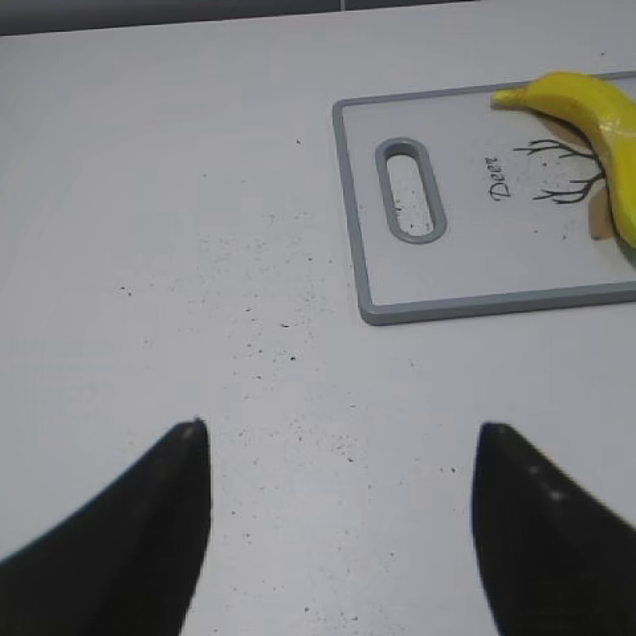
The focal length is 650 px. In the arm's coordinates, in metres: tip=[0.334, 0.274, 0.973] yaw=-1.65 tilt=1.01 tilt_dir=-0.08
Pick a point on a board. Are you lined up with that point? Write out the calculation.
Board: pixel (498, 285)
Spot straight below the gripper: below the image
Error right in the image ≈ 0.103 m
Error up in the image ≈ 0.207 m
Image right, in the arm's axes = (cos(yaw), sin(yaw)) = (cos(-1.65), sin(-1.65)) = (-0.079, -0.997)
Image up, in the arm's axes = (-sin(yaw), cos(yaw)) = (0.997, -0.079)
Move = error right × image right + error up × image up = 0.103 × (-0.079, -0.997) + 0.207 × (0.997, -0.079) = (0.198, -0.119) m
Target = tip + move = (0.334, 0.274) + (0.198, -0.119) = (0.532, 0.155) m
Length of the move = √(0.198² + (-0.119)²) = 0.231 m
Lined up (within 0.02 m)? 0.231 ≥ 0.02, so no
